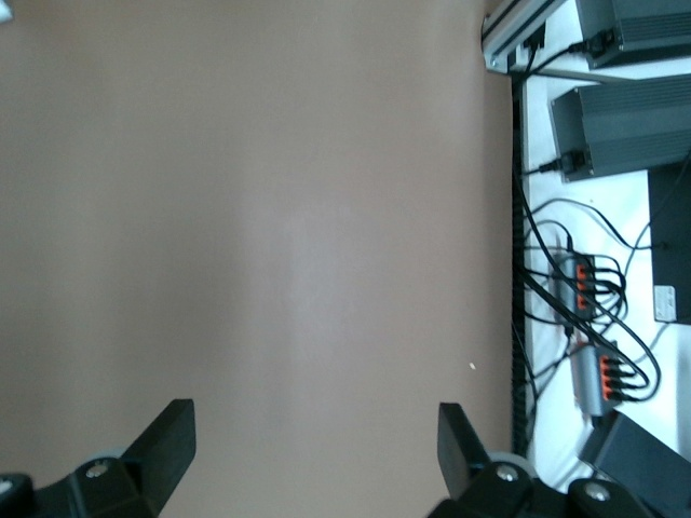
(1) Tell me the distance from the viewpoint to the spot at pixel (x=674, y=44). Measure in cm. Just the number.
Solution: 55.9
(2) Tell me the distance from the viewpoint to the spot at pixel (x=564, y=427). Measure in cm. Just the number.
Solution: 57.2
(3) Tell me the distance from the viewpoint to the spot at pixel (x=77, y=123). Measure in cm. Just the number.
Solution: 46.5
